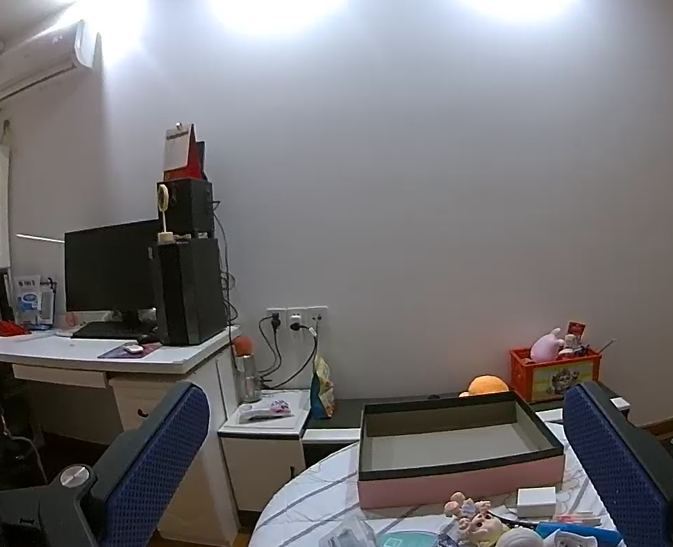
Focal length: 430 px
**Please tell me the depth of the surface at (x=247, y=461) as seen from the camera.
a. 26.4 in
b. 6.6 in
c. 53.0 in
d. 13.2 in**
c. 53.0 in

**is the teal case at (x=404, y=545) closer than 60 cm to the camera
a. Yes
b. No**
a. Yes

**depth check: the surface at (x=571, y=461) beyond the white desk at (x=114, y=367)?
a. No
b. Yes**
a. No

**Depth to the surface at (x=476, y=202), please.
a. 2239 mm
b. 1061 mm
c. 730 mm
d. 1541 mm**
d. 1541 mm

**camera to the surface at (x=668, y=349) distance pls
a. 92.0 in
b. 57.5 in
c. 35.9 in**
b. 57.5 in

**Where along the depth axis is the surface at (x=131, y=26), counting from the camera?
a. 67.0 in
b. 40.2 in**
a. 67.0 in

